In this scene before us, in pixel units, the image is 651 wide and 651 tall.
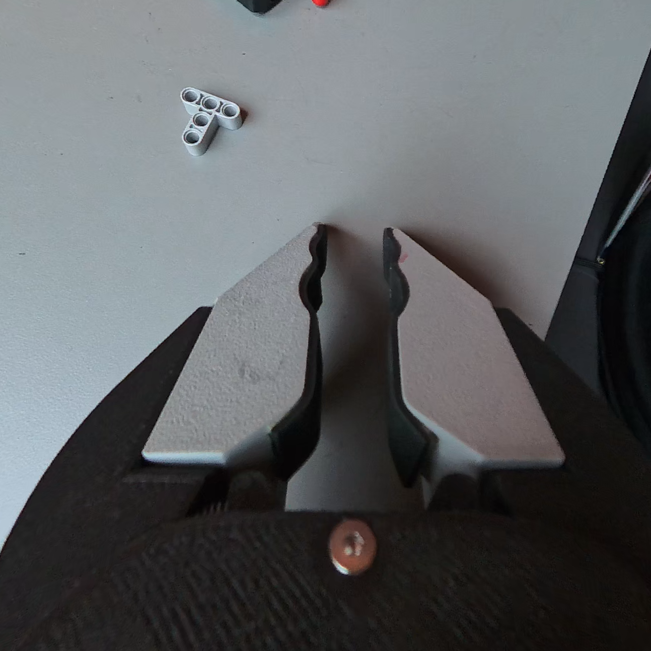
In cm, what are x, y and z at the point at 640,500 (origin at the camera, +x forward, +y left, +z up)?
(5.9, -4.6, -2.5)

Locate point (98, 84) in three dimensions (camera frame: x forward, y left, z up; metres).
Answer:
(0.153, 0.089, 0.096)

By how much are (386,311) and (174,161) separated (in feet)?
0.327

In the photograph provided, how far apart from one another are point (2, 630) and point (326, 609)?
0.038 metres

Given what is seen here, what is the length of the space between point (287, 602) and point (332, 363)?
0.323ft

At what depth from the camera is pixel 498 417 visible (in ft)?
0.233

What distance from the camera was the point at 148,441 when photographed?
0.236 feet

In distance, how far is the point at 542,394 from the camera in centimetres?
7.4

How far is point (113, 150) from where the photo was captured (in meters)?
0.150

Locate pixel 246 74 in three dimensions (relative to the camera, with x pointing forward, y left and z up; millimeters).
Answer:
(157, 33, 106)

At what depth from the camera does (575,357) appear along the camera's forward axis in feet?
0.829

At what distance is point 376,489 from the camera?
14.4 centimetres

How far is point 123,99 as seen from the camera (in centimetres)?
15.3

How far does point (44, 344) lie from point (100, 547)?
10.7 centimetres

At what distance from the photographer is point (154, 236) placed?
0.148 meters

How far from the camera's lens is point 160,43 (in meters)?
0.156
